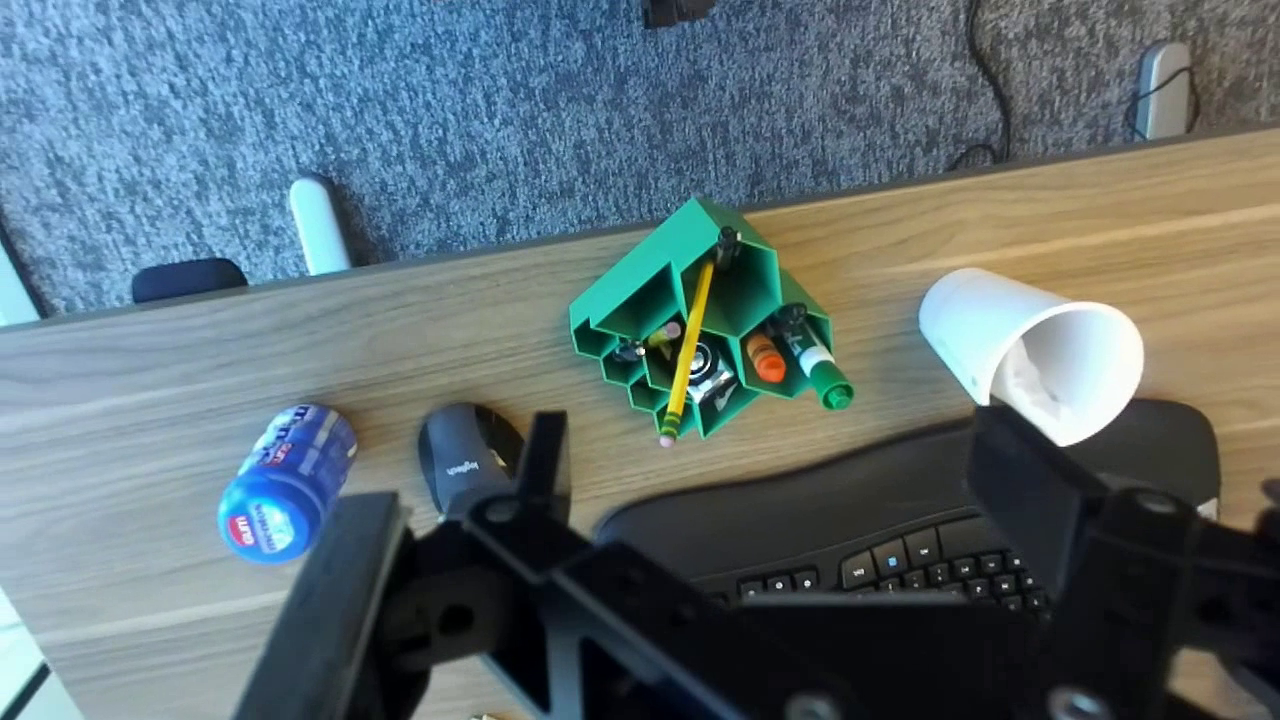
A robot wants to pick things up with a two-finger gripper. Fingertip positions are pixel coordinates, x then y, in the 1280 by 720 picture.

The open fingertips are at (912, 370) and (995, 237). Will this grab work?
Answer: No

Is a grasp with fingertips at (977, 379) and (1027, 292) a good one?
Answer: No

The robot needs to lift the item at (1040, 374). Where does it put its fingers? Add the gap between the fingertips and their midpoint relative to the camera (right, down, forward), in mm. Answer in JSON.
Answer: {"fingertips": [[995, 398], [1101, 279]], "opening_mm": 85, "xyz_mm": [232, -11, 417]}

